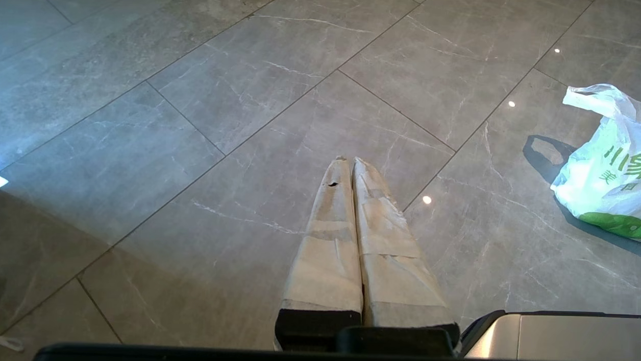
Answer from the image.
How far away does pixel <78, 230> sit from the point where this was shot, in cm? Leave out the unit. 75
Hey, which is nearer the camera, pixel <571, 341> or pixel <29, 291>? pixel <571, 341>
How far off is pixel <127, 148> from whoever took this picture, in cm? Leave out the unit. 86
If I'm looking through this camera, how far away is pixel <626, 12>, in cm? Leave out the unit. 112
Compute the depth of pixel <586, 254> in camera coordinates. Give it in cm. Leave out the unit. 73
What distance separates pixel <341, 133> from the camera, in cm? Leave out the unit. 88
If I drew a straight line from pixel <29, 291> to pixel <127, 148>, how long would it be, in cm? Leave out the unit. 38
